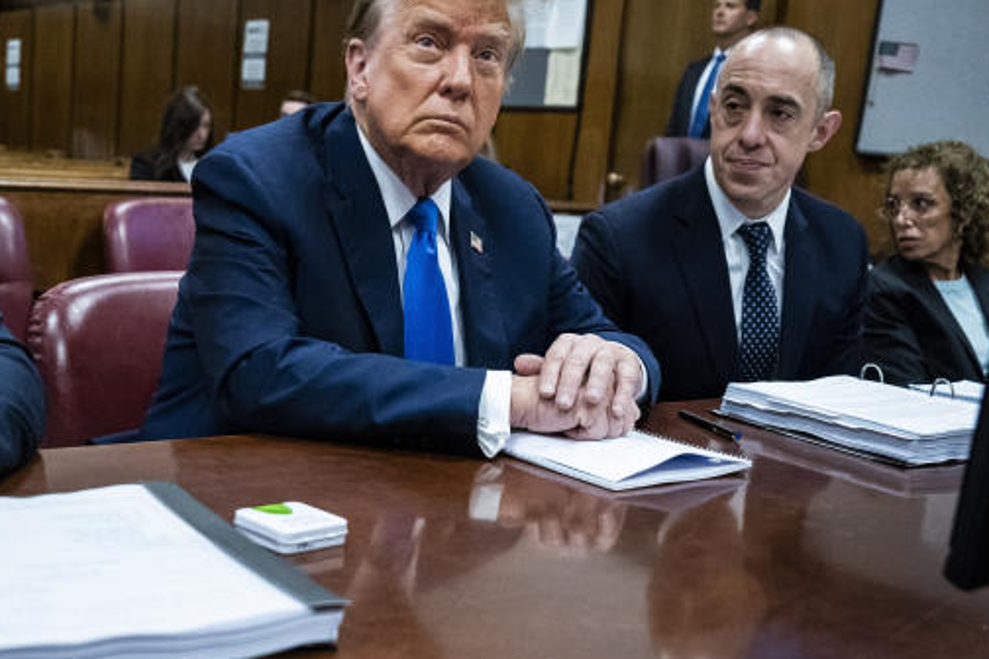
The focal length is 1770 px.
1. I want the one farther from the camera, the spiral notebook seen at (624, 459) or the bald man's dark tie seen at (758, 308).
I think the bald man's dark tie.
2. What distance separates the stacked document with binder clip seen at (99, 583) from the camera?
Around 1.05 m.
